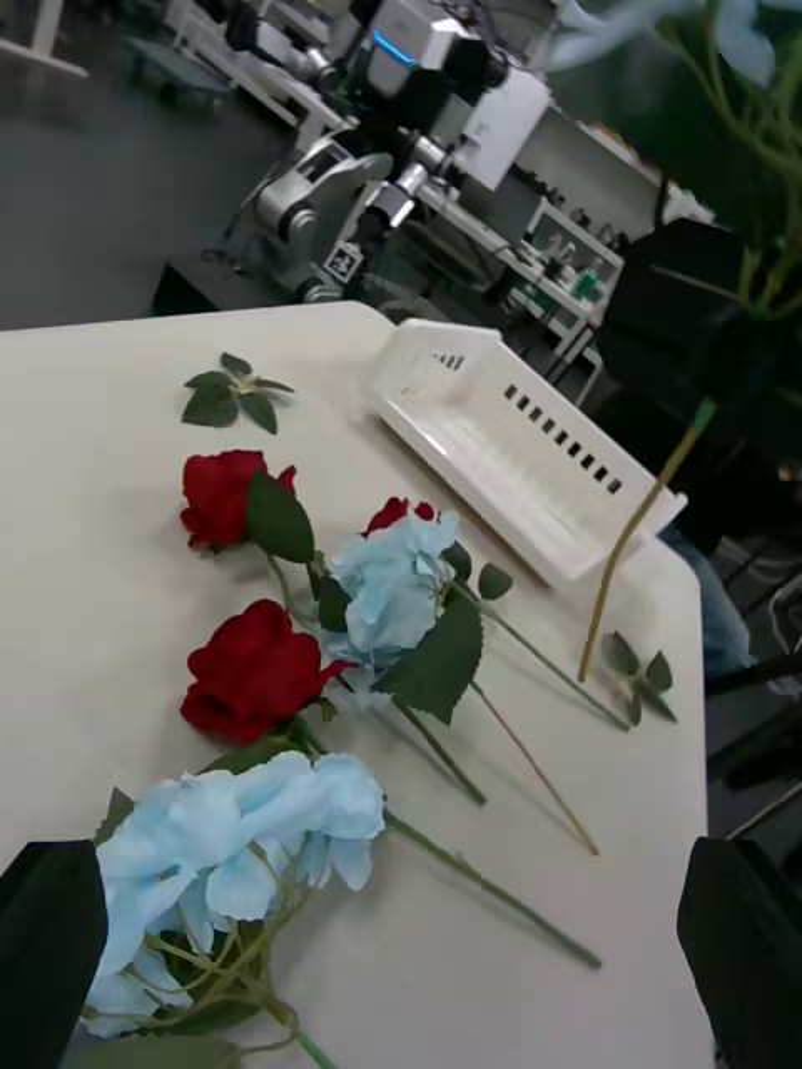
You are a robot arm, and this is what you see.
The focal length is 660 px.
If the camera were focused on the red rose seen at column 254, row 673, would switching to the leaf sprig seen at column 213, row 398 mean focusing nearer?
A) yes B) no
=> B
Would it be correct to say the leaf sprig sits farther from the lens than the red rose seen at column 254, row 673?
A) no B) yes
=> B
Where should a highlight box go to cover the leaf sprig, left or right?
A) right B) left
=> B
If y increases upward from the bottom of the image, is the y of the red rose seen at column 254, row 673 minus the y of the leaf sprig negative or positive?
A) positive B) negative
=> B
